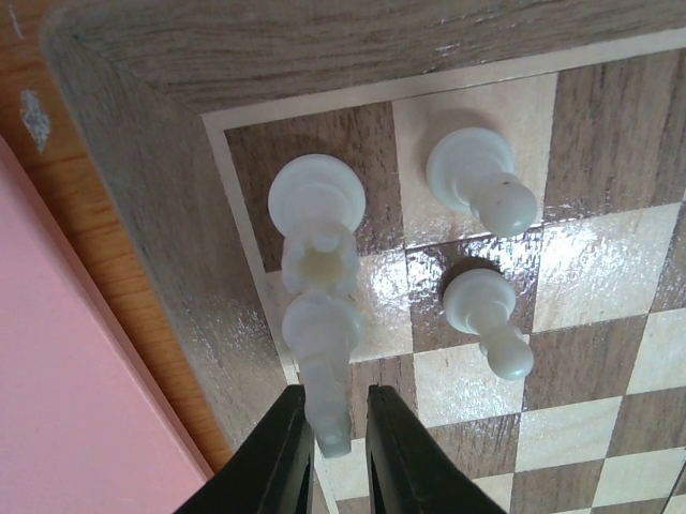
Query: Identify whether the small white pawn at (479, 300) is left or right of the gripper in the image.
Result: Right
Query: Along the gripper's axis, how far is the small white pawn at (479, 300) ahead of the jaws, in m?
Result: 0.005 m
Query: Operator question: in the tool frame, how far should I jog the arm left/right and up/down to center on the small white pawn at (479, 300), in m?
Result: 0.029 m to the right, 0.026 m up
